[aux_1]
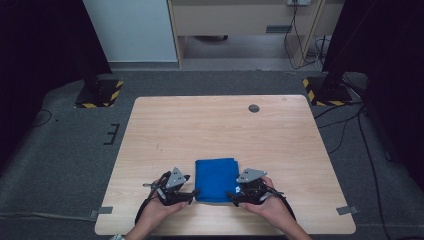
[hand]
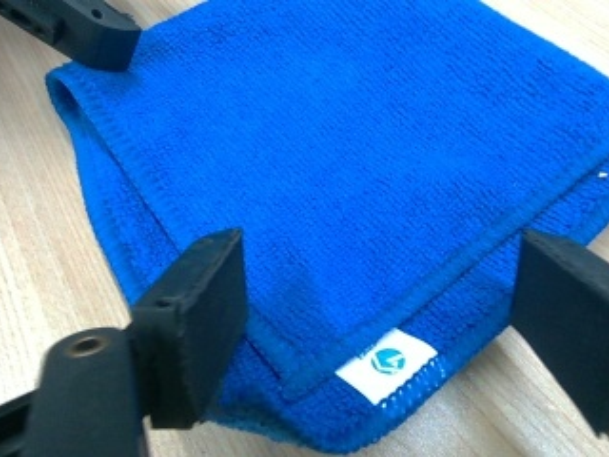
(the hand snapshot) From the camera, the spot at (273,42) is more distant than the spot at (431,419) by 51 millimetres.
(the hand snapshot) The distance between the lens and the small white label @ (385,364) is 99 millimetres.
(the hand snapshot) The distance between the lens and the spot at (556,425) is 100 millimetres.
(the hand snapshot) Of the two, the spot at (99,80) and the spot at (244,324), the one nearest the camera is the spot at (244,324).
